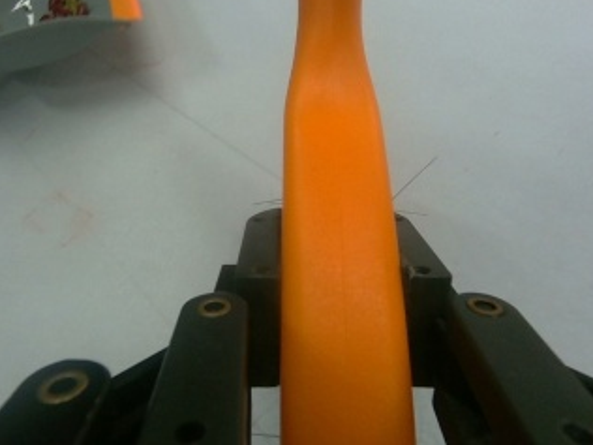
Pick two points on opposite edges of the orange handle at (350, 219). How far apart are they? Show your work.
Physical size ≈ 2.2 cm
Opposite edges: (284, 219), (393, 219)
Size in pixels = 393 - 284 = 109 px
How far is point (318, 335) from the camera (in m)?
0.072
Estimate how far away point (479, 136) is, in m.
0.213
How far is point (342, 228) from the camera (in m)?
0.080
